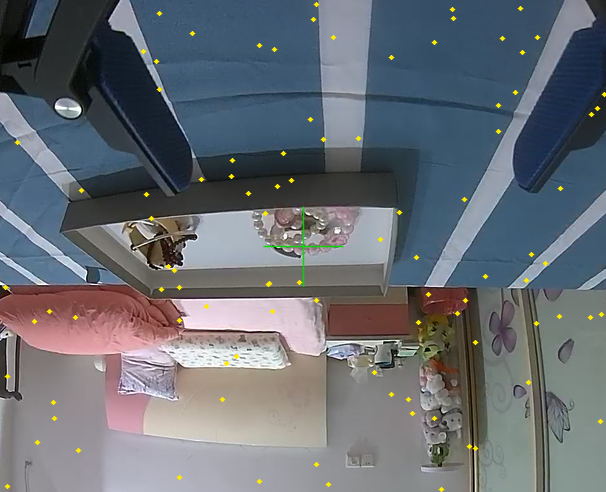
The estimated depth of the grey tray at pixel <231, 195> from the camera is 31.7 centimeters.
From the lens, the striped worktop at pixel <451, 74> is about 21.3 centimeters away.
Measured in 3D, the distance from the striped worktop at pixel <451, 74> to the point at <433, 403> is 206.1 centimeters.
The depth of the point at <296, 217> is 36.4 centimeters.
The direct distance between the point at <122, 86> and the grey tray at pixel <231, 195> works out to 24.3 centimeters.
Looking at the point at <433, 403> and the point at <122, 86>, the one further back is the point at <433, 403>.
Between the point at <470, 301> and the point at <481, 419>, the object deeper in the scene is the point at <470, 301>.
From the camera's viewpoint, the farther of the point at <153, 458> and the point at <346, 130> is the point at <153, 458>.
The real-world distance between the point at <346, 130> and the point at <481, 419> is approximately 215.1 centimeters.
